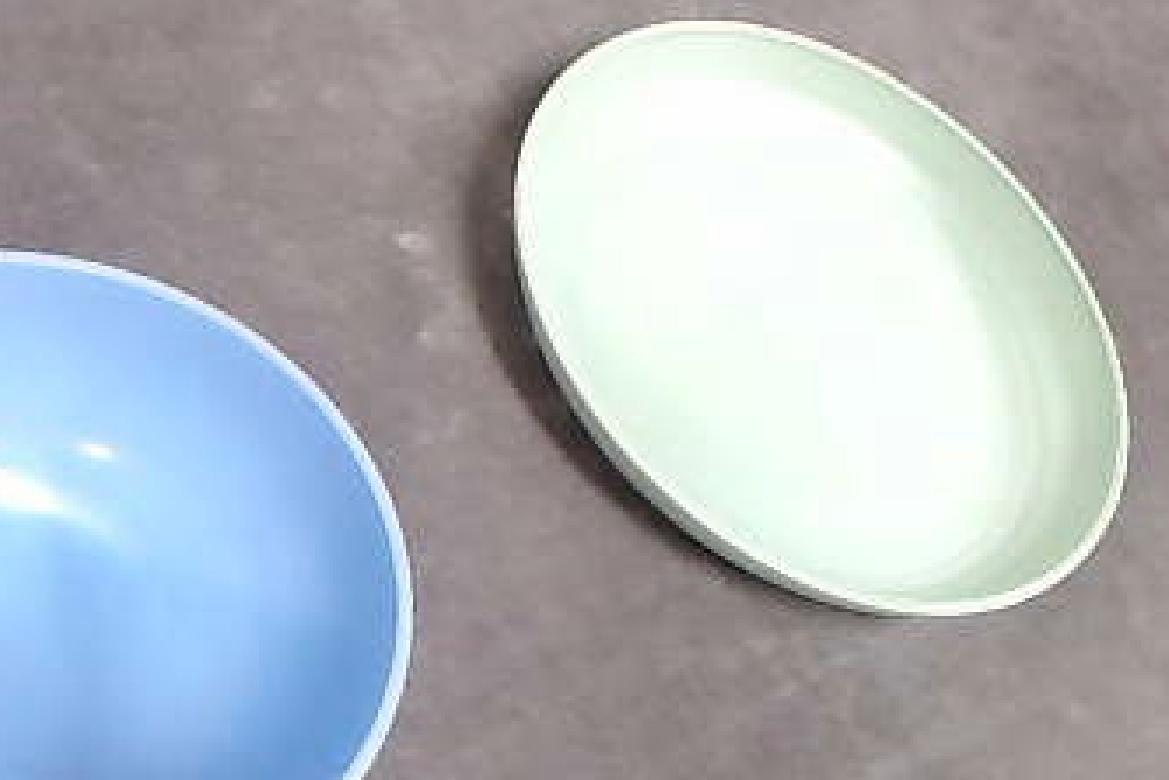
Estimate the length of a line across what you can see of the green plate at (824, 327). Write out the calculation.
Real size ~ 19.8 cm
Edge pixels: (566, 70), (1066, 570)
Size in pixels = sqrt((1066 - 566)**2 + (570 - 70)**2) = 707 px
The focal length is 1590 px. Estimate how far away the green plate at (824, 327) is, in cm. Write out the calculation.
Depth = focal length * real size / size in pixels = 1590 * 19.8 / 707 = 44.5 cm
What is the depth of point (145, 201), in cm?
40.0
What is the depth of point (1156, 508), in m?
0.508
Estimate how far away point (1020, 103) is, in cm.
58.2
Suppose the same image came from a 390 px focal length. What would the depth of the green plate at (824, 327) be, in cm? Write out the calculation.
Depth = focal length * real size / size in pixels = 390 * 19.8 / 707 = 10.9 cm
